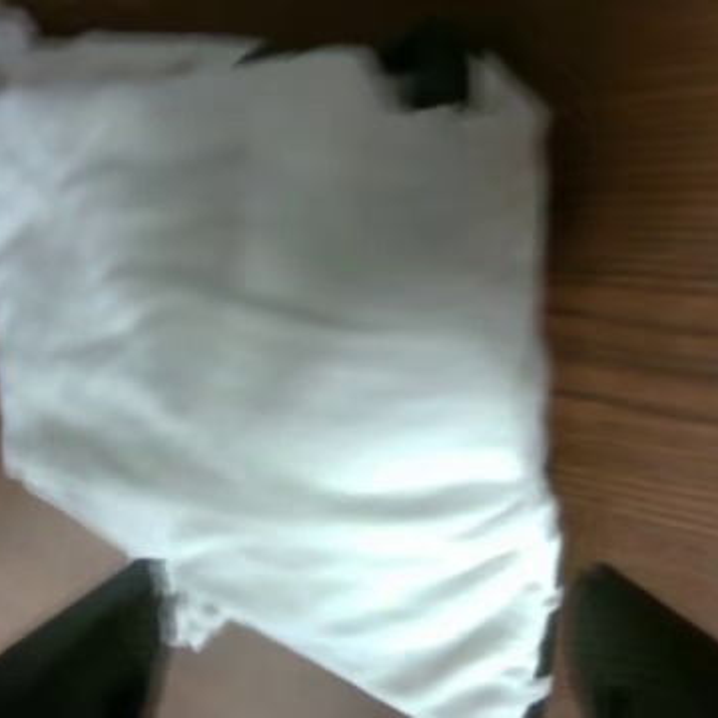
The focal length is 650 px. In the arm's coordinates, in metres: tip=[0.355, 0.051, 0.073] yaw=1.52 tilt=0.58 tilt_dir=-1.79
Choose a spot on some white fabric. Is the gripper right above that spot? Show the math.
White fabric: at (256, 238)
Where the gripper would land: (513, 442)
Offset right in the picture: about -0.058 m
Offset up in the picture: about 0.041 m
Picture right, in the arm's axes = (cos(yaw), sin(yaw)) = (cos(1.52), sin(1.52)) = (0.051, 0.999)
Picture up, in the arm's axes = (-sin(yaw), cos(yaw)) = (-0.999, 0.051)
Move = offset right * picture right + offset up * picture up = -0.058 * (0.051, 0.999) + 0.041 * (-0.999, 0.051) = (-0.044, -0.056) m
New position = tip + move = (0.355, 0.051) + (-0.044, -0.056) = (0.311, -0.005) m
Length of the move = sqrt((-0.044)^2 + (-0.056)^2) = 0.071 m
Lined up (within 0.02 m)? 0.071 >= 0.02, so no
